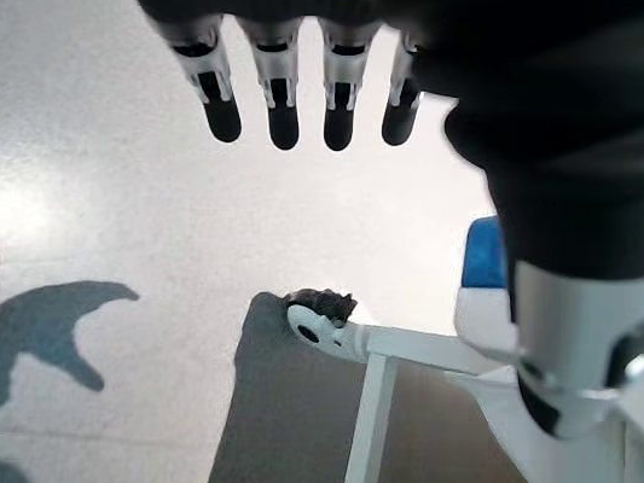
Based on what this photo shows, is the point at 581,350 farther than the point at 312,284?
No

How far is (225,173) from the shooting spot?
1.880ft

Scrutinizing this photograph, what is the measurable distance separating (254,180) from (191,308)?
0.221m

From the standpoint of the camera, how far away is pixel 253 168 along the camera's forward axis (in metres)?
0.606

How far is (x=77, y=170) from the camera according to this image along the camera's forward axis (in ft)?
1.523

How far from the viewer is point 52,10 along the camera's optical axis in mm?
486

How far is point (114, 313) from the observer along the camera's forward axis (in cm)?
44.9

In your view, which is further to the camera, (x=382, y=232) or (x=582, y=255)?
(x=382, y=232)

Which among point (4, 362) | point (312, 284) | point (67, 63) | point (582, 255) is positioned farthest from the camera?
point (312, 284)

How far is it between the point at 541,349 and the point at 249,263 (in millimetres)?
510

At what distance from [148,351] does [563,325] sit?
0.481 meters

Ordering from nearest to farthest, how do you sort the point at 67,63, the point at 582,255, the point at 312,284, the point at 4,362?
the point at 582,255
the point at 4,362
the point at 67,63
the point at 312,284

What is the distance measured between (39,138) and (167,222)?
0.539ft

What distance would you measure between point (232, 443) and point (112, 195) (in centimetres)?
35.8

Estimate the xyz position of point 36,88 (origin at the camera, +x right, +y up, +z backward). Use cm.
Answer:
(-33.4, 17.8, -46.0)

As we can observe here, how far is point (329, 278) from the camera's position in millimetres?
658

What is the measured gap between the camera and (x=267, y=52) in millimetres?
161

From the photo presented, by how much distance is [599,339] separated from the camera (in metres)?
0.075

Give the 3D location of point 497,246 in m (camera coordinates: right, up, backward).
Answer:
(0.111, -0.004, -0.240)

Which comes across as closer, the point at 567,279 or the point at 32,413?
the point at 567,279

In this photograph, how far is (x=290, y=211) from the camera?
634mm

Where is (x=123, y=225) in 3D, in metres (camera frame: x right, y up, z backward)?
(-0.247, 0.019, -0.478)

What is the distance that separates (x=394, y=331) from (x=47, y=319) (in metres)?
0.395
